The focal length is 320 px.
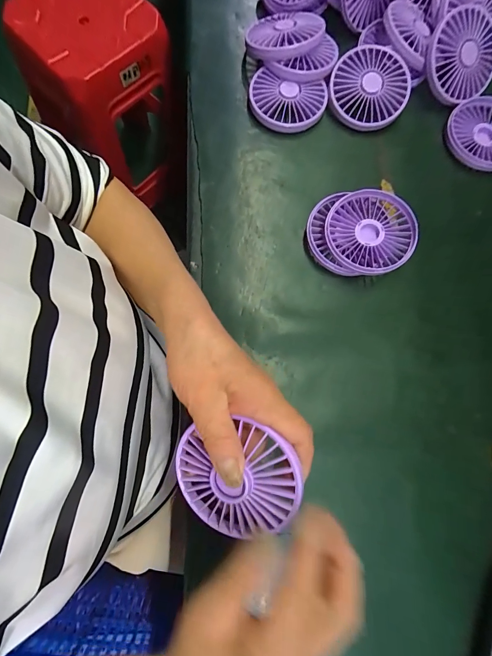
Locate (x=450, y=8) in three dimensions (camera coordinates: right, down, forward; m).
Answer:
(0.220, -0.344, 0.395)

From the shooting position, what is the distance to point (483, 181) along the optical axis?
39.4cm

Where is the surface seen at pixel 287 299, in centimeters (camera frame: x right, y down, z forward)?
(4.1, -2.7, 33.6)

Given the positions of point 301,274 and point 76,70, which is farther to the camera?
point 76,70

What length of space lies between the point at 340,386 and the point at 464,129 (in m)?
0.332

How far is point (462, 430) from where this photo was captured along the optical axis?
1.044 feet

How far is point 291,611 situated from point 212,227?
328 millimetres

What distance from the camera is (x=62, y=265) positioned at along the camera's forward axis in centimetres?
20.8

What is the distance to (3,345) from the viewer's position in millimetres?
160

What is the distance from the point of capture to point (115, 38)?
0.657 m

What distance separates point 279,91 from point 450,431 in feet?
1.332

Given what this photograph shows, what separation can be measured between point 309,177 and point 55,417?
34.3 centimetres

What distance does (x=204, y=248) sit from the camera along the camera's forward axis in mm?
348

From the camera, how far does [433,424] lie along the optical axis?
12.64 inches

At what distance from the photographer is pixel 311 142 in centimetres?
39.3

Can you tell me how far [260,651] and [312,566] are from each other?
4.8cm

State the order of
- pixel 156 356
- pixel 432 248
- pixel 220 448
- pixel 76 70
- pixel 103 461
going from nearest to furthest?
pixel 220 448 → pixel 103 461 → pixel 156 356 → pixel 432 248 → pixel 76 70

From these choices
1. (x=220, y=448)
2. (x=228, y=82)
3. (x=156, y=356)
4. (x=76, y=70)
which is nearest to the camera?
(x=220, y=448)

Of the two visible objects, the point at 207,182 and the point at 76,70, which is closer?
the point at 207,182

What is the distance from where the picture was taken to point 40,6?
0.683 metres

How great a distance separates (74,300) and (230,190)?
0.747ft

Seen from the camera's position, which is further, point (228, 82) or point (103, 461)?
point (228, 82)

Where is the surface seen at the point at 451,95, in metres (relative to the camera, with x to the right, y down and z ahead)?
(0.233, -0.263, 0.408)
